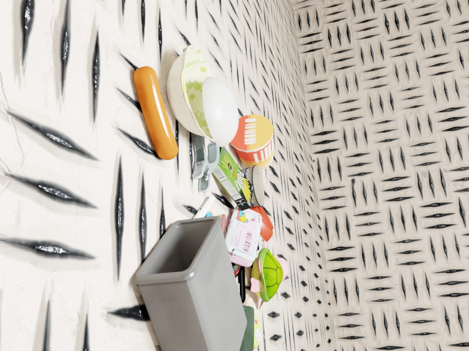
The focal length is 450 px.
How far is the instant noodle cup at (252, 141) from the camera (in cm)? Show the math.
Edges: (252, 114), (252, 166)
Actual size: about 14.6 cm
Size in pixels = 166 - 114 = 52 px
Depth = focal length * actual size / size in pixels = 450 * 14.6 / 52 = 126.3 cm
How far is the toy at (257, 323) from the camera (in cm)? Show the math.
Edges: (245, 293), (257, 349)
Actual size: about 13.5 cm
Size in pixels = sqrt((257 - 245)^2 + (349 - 293)^2) = 57 px
Depth = focal length * actual size / size in pixels = 450 * 13.5 / 57 = 106.6 cm
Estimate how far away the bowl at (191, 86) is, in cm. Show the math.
Edges: (191, 45), (191, 132)
Actual size: about 17.7 cm
Size in pixels = 132 - 45 = 87 px
Depth = focal length * actual size / size in pixels = 450 * 17.7 / 87 = 91.6 cm
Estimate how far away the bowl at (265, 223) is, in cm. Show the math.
Edges: (254, 206), (268, 241)
Actual size: about 10.6 cm
Size in pixels = sqrt((268 - 254)^2 + (241 - 206)^2) = 38 px
Depth = focal length * actual size / size in pixels = 450 * 10.6 / 38 = 125.5 cm
